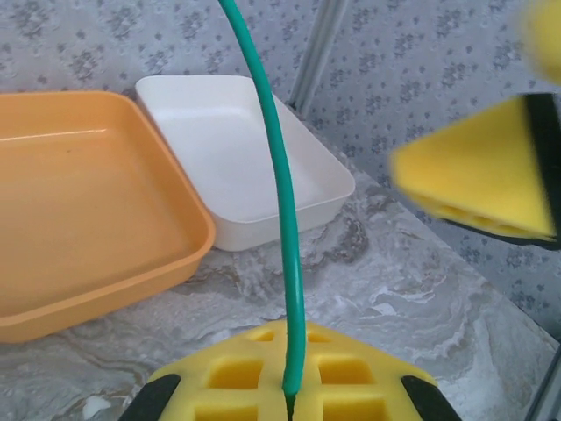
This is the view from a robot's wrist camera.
Relative to the camera, the surface at (514, 393) sits at a depth of 0.448 meters.
Relative to the camera, the surface at (260, 263) sits at a depth of 0.479 meters.
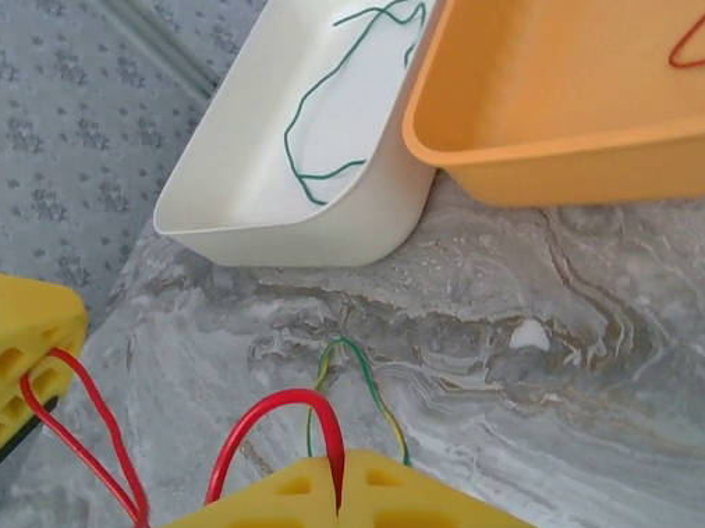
Relative to the camera, the surface at (36, 361) sits at a depth of 0.179 meters.
Relative to the camera, the surface at (360, 241) sits at a depth of 0.360 meters.
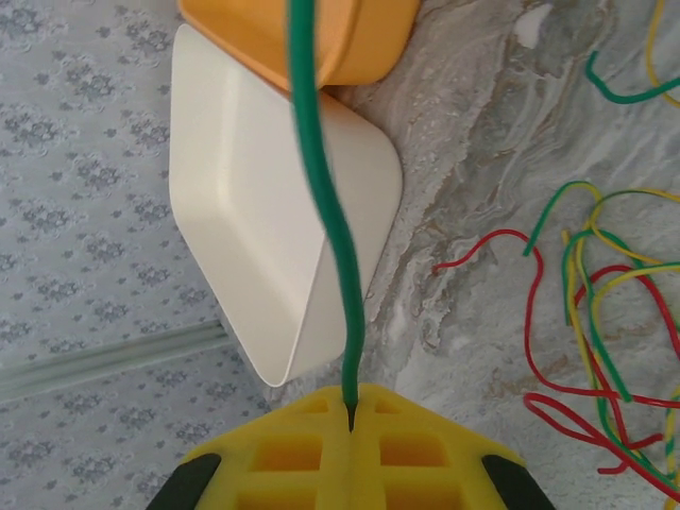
Relative to the camera, the orange plastic tray near (350, 43) sits at a depth of 0.248 meters.
Relative to the camera, the surface at (228, 157) sits at a depth of 0.574 meters.
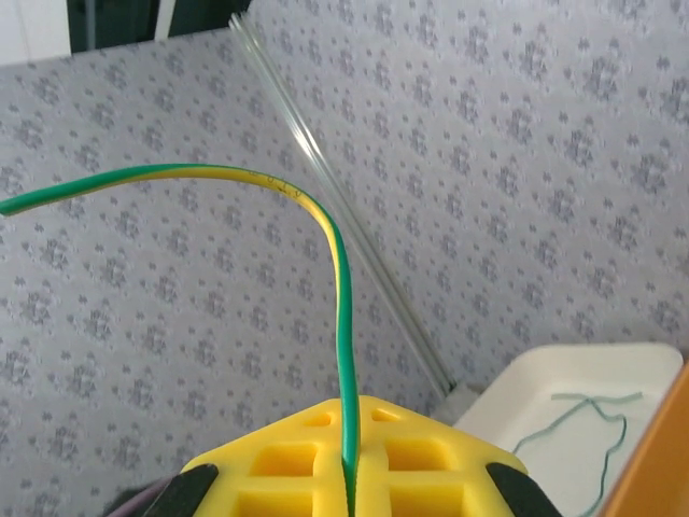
Relative to the camera, the surface at (17, 166) sits at a depth of 0.653 meters.
Relative to the camera, the surface at (177, 21) sits at a depth of 3.122 meters.
